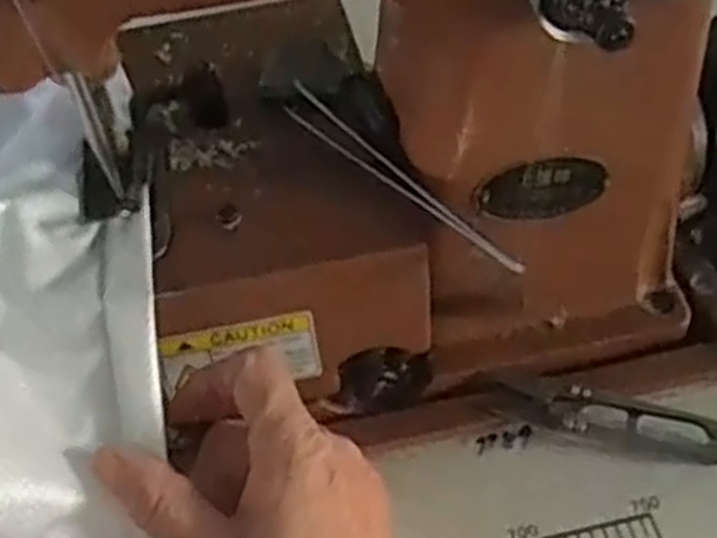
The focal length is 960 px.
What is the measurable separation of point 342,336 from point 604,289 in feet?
0.410

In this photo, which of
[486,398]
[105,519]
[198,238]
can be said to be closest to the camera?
[105,519]

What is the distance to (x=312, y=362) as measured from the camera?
1.274 ft

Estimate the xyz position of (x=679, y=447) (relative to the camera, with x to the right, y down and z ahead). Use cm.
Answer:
(13.1, 7.3, 38.9)

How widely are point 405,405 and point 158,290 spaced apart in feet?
0.402

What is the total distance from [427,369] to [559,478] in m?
0.071

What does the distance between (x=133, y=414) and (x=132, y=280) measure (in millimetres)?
49

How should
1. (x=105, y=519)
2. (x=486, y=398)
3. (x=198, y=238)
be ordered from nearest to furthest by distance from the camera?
(x=105, y=519) < (x=198, y=238) < (x=486, y=398)

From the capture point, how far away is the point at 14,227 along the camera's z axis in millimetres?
354

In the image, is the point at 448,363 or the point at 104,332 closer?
the point at 104,332

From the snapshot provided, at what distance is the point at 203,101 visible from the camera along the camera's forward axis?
1.389 ft

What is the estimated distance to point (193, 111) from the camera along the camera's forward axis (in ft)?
1.386

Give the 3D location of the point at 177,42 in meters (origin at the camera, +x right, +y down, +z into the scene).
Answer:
(-0.087, -0.109, 0.464)

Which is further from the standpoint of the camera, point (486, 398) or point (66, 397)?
point (486, 398)

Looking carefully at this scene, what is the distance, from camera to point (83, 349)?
347 millimetres

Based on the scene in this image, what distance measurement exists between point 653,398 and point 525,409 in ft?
0.178

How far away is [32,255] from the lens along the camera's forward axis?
352mm

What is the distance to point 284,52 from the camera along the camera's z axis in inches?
17.32

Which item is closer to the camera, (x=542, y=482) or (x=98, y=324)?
(x=98, y=324)

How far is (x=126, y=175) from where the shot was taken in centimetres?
38.5

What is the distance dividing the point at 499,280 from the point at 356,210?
6.6cm

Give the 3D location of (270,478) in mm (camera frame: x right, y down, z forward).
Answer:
(-29, 68, 314)

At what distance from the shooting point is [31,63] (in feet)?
1.016
